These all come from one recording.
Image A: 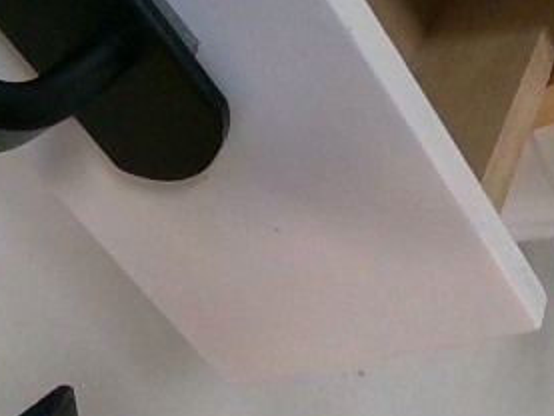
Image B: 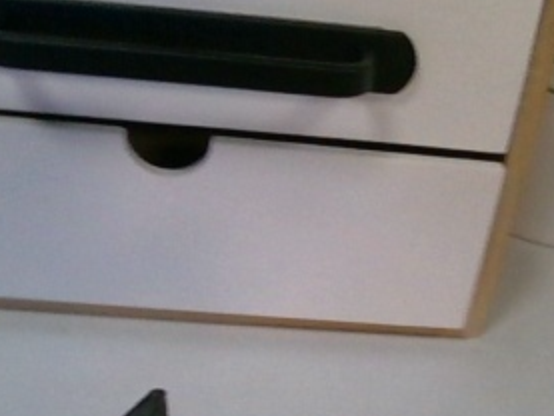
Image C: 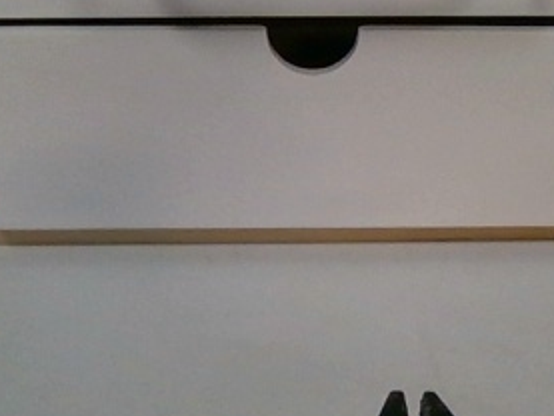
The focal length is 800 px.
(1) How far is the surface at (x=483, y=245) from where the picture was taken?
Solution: ~0.398 m
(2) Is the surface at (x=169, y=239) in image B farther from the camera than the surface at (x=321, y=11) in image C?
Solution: Yes
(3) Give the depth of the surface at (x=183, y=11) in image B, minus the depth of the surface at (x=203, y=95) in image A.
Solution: 0.212 m
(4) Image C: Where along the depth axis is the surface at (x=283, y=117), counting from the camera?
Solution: ~0.363 m
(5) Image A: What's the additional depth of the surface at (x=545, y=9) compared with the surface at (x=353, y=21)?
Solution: ~0.121 m
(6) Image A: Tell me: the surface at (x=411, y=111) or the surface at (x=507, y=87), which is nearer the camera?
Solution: The surface at (x=411, y=111)
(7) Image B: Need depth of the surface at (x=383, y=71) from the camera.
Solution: ~0.348 m
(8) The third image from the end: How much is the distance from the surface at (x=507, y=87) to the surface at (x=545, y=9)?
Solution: ~0.045 m
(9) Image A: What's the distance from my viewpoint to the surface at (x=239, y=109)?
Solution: ~0.131 m
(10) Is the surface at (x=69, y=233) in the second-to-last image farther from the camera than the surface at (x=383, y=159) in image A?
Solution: Yes
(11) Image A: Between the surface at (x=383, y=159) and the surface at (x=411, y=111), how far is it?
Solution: ~0.009 m
